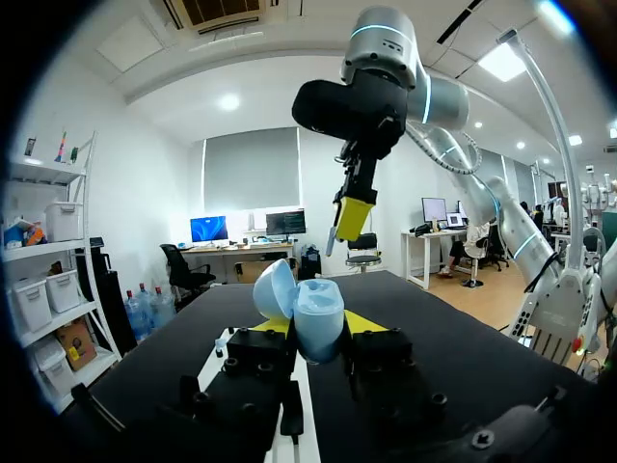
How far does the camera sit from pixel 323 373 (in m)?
0.233

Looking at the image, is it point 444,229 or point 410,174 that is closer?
point 444,229

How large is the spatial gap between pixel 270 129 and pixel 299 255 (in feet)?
6.471

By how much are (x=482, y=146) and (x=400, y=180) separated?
2395 mm

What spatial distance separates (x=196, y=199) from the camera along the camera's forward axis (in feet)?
9.027

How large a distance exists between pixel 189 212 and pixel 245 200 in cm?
98.8

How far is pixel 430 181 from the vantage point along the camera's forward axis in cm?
288.6

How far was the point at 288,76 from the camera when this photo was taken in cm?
158.4

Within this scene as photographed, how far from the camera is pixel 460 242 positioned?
2425 millimetres

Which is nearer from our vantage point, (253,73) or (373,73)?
(373,73)

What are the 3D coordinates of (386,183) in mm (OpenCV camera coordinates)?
(1008, -768, 2827)

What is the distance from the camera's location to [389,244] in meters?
2.855

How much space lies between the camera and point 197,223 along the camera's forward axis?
2.514 meters

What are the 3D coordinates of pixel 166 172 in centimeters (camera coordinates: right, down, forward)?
(-210.6, -88.1, 214.3)

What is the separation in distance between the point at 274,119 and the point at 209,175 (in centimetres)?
130.9

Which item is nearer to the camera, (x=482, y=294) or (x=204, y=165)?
(x=482, y=294)

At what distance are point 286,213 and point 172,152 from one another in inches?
78.50

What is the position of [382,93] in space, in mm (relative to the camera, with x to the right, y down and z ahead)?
(65, -144, 161)

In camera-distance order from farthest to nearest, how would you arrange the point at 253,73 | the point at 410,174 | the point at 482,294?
the point at 410,174, the point at 482,294, the point at 253,73

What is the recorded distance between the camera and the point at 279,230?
8.645 feet

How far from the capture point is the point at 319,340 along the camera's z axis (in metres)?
0.091

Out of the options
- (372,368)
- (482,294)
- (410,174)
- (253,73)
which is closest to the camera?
(372,368)

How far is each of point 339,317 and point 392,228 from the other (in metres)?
2.962
